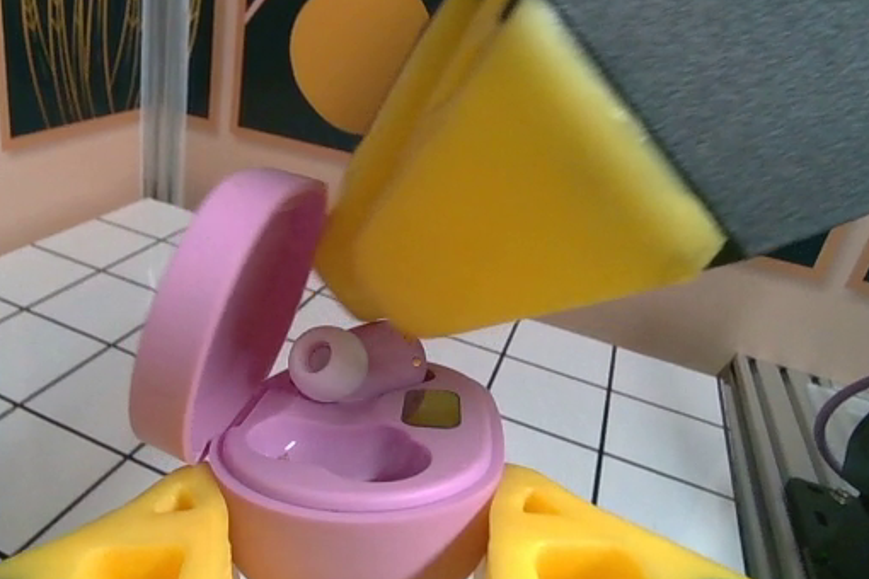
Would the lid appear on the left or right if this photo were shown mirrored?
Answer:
right
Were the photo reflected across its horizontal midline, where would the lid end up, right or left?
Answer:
left
